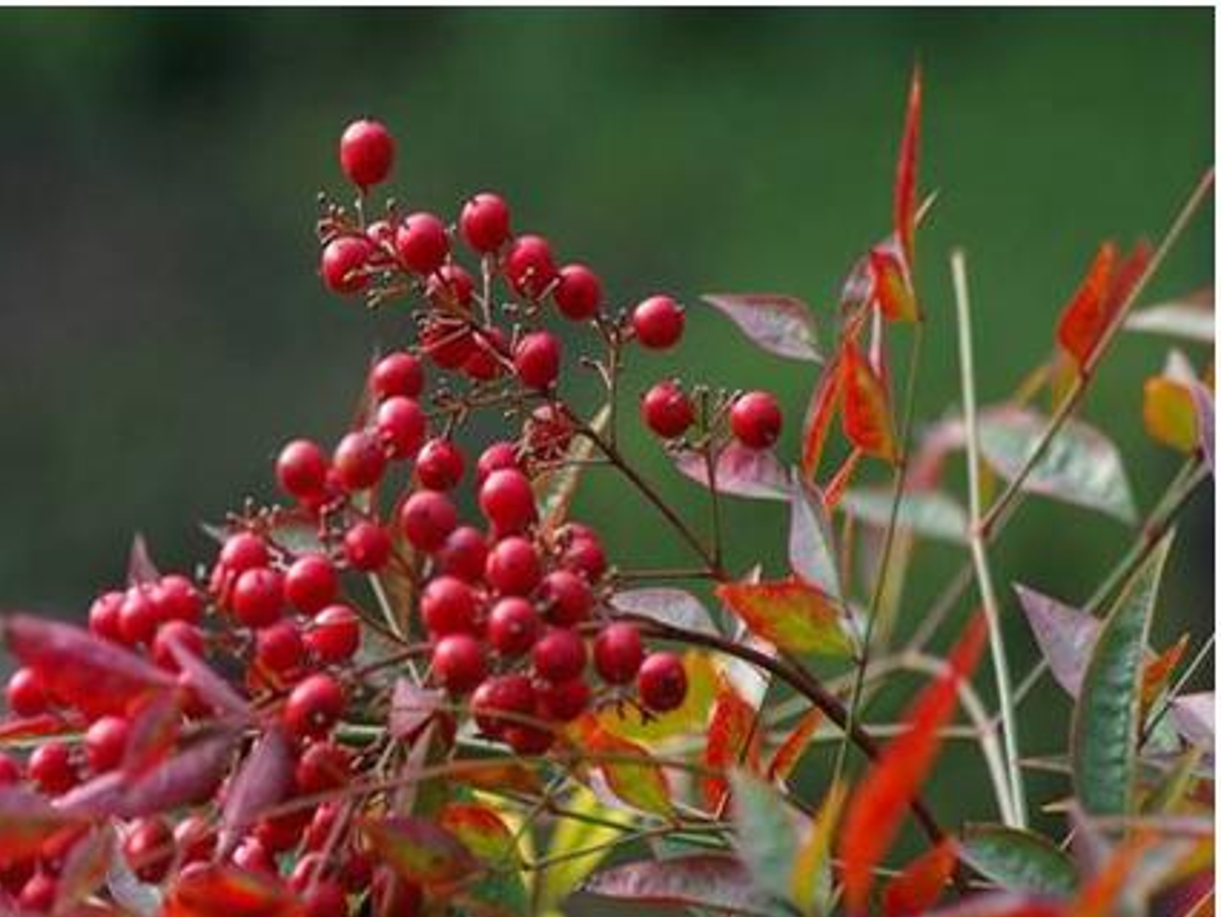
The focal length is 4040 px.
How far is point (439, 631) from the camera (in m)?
0.624
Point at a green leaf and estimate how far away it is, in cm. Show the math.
Pixel: (1116, 697)
Endpoints: (1093, 815), (1167, 534)
Size in the image = sqrt((1167 - 1093)^2 + (815 - 534)^2) = 291 px
True size ≈ 4.4 cm
Distance = focal length * true size / size in the image = 4040 * 4.4 / 291 = 61.1 cm
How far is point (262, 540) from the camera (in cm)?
65.8
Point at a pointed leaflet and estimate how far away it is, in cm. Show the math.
Pixel: (901, 772)
Endpoints: (846, 904), (981, 614)
Size in the image = sqrt((981 - 846)^2 + (904 - 614)^2) = 320 px
True size ≈ 4.2 cm
Distance = focal length * true size / size in the image = 4040 * 4.2 / 320 = 53.0 cm
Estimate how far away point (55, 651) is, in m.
0.587
